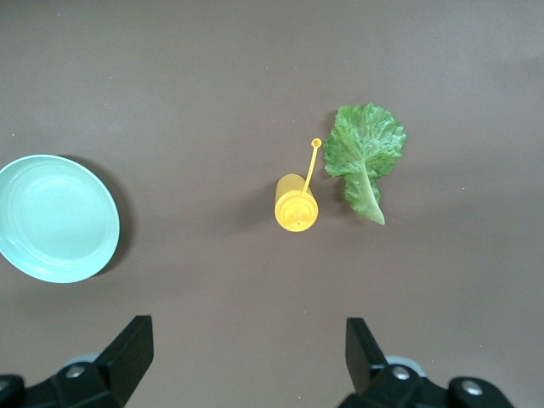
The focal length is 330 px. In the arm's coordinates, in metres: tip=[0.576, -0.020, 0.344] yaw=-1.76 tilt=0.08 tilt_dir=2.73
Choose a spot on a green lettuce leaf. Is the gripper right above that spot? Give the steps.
Green lettuce leaf: pixel (363, 144)
Where the gripper would land: (268, 201)
Offset right in the picture ~ 0.136 m
Offset up in the picture ~ 0.083 m
Picture right, in the arm's axes = (cos(yaw), sin(yaw)) = (cos(-1.76), sin(-1.76)) = (-0.188, -0.982)
Picture up, in the arm's axes = (-sin(yaw), cos(yaw)) = (0.982, -0.188)
Move = offset right * picture right + offset up * picture up = 0.136 * (-0.188, -0.982) + 0.083 * (0.982, -0.188) = (0.056, -0.149) m
Goal = tip + move = (0.576, -0.020) + (0.056, -0.149) = (0.632, -0.169) m
Length of the move = sqrt(0.056**2 + (-0.149)**2) = 0.159 m
Lined up (within 0.02 m)? 0.159 >= 0.02, so no
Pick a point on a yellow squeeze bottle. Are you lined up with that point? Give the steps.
Yellow squeeze bottle: pixel (295, 212)
Where the gripper would land: (268, 201)
Offset right in the picture ~ 0.032 m
Offset up in the picture ~ 0.015 m, ignoring height (the point only appears below the landing spot because of the viewpoint)
Picture right, in the arm's axes = (cos(yaw), sin(yaw)) = (cos(-1.76), sin(-1.76)) = (-0.188, -0.982)
Picture up, in the arm's axes = (-sin(yaw), cos(yaw)) = (0.982, -0.188)
Move = offset right * picture right + offset up * picture up = 0.032 * (-0.188, -0.982) + 0.015 * (0.982, -0.188) = (0.009, -0.034) m
Goal = tip + move = (0.576, -0.020) + (0.009, -0.034) = (0.585, -0.054) m
Length of the move = sqrt(0.009**2 + (-0.034)**2) = 0.035 m
Lined up (within 0.02 m)? 0.035 >= 0.02, so no
